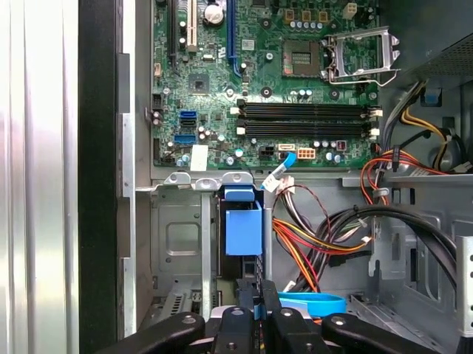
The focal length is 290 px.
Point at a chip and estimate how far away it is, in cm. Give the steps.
Pixel: (301, 62)
Endpoints: (301, 40), (301, 77)
Size in the image = 77 - 40 = 37 px
Actual size ~ 4.0 cm
Depth = focal length * actual size / size in the image = 290 * 4.0 / 37 = 31.4 cm
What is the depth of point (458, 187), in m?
0.216
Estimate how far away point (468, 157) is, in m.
0.330
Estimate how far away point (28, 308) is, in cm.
14.3
